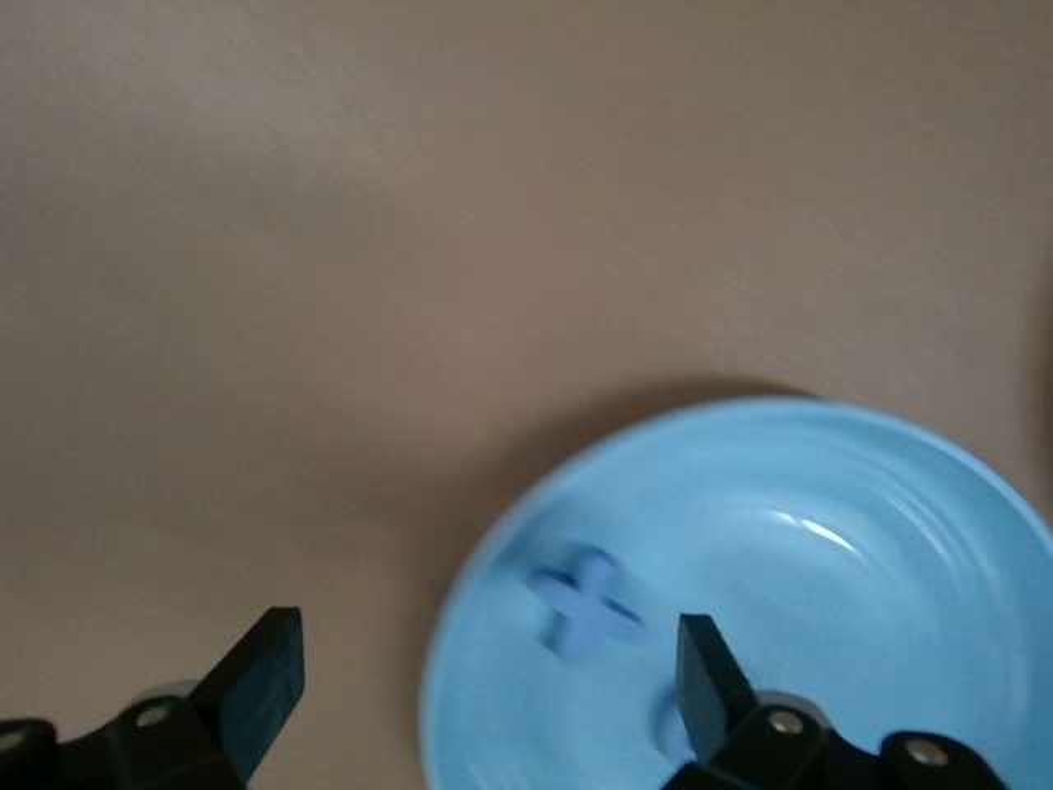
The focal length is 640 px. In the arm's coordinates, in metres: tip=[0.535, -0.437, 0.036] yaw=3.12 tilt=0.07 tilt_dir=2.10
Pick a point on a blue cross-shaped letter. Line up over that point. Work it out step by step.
Blue cross-shaped letter: at (584, 601)
Spot straight below the gripper: (494, 583)
Error right in the picture ≈ 0.028 m
Error up in the picture ≈ -0.008 m
Picture right, in the arm's axes = (cos(yaw), sin(yaw)) = (cos(3.12), sin(3.12)) = (-1.000, 0.022)
Picture up, in the arm's axes = (-sin(yaw), cos(yaw)) = (-0.022, -1.000)
Move = error right * picture right + error up * picture up = 0.028 * (-1.000, 0.022) + (-0.008) * (-0.022, -1.000) = (-0.028, 0.009) m
Target = tip + move = (0.535, -0.437) + (-0.028, 0.009) = (0.507, -0.428) m
Distance to move = sqrt((-0.028)^2 + 0.009^2) = 0.029 m
Lined up to begin with (within 0.02 m)? 0.029 >= 0.02, so no
